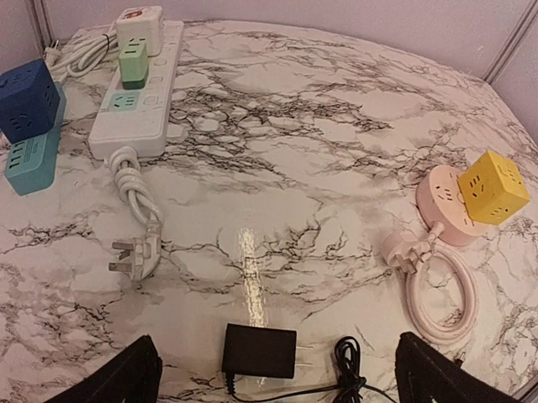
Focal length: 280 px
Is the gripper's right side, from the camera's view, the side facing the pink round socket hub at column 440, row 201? Yes.
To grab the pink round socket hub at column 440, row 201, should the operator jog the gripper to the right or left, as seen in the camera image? Right.
